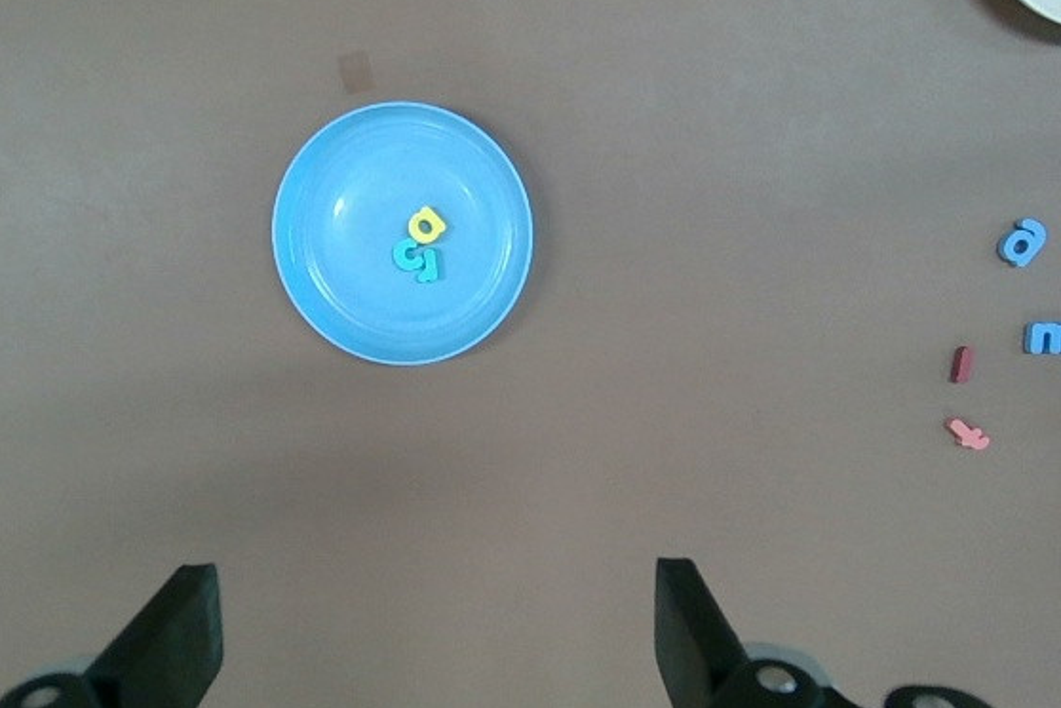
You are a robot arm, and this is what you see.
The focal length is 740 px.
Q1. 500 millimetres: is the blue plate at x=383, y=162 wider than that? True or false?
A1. false

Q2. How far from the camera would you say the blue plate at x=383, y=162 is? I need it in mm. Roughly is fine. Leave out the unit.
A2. 563

